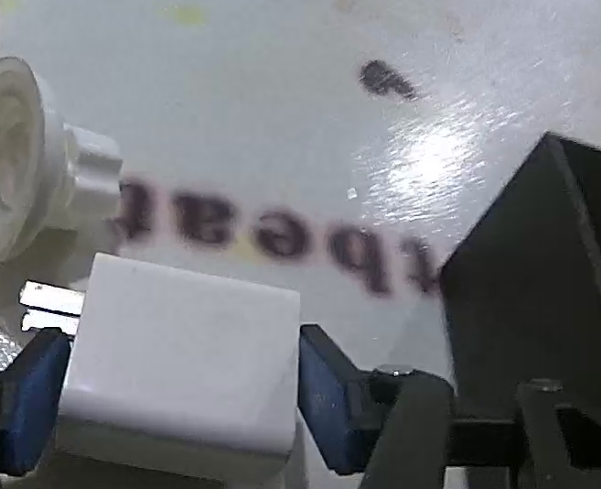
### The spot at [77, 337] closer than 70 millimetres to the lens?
No

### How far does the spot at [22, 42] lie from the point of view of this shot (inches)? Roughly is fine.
Approx. 9 inches

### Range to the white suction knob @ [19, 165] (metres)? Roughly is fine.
Approx. 0.16 metres

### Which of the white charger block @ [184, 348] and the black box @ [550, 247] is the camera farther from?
The black box

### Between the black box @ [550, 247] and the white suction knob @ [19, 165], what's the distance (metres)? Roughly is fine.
Approx. 0.14 metres

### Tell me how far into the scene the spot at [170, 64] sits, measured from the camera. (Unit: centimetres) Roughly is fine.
Approx. 25 centimetres

